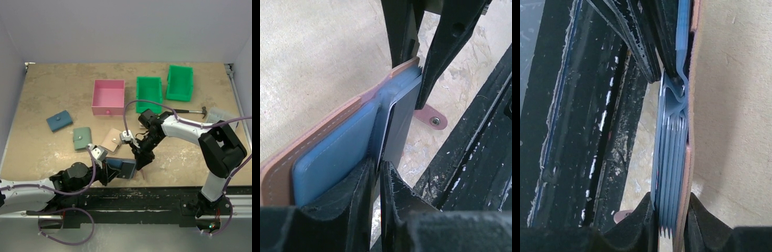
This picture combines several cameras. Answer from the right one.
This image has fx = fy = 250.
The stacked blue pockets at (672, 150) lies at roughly 10 centimeters from the camera.
